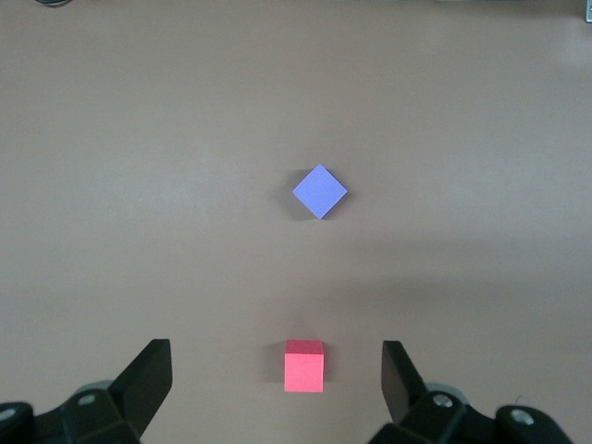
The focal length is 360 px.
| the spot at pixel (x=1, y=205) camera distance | 24 inches |
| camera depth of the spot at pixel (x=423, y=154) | 24 inches |
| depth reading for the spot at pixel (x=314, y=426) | 24 inches |
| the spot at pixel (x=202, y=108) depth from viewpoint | 23 inches |
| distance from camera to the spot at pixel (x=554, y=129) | 24 inches |
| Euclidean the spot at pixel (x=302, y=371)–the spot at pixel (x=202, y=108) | 18 inches |
